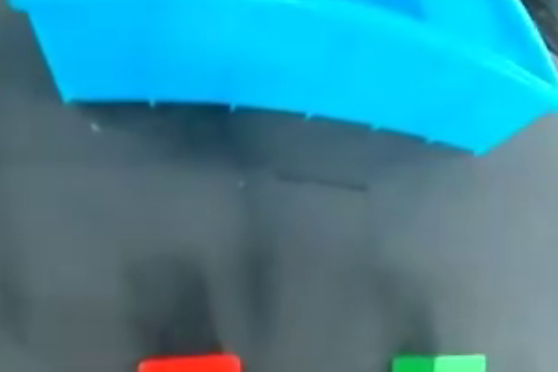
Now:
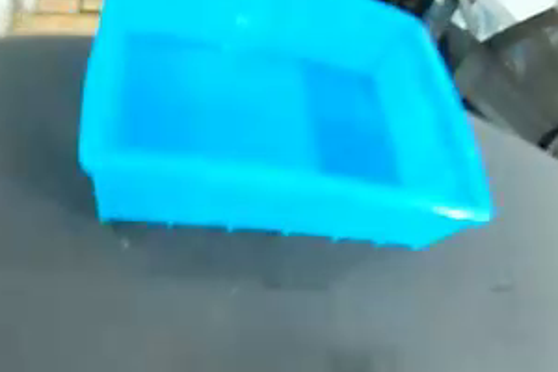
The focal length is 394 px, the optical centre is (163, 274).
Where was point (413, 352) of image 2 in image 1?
[481, 286]
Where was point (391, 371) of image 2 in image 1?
[454, 308]
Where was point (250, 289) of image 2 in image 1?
[265, 184]
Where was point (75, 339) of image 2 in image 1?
[27, 248]
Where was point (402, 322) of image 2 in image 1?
[467, 245]
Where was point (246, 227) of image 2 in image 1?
[258, 108]
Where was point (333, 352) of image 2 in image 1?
[382, 276]
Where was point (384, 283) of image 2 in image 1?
[441, 193]
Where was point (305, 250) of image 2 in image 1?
[339, 141]
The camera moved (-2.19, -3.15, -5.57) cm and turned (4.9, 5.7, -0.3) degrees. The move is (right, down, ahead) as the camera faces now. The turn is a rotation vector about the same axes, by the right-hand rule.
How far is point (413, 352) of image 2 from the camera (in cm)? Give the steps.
Same point in image 1: (481, 286)
Lens distortion: too large to triangulate
Estimated depth ≈ 22.0 cm
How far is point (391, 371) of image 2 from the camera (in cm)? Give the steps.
Same point in image 1: (454, 308)
Lens distortion: too large to triangulate
Estimated depth ≈ 21.5 cm
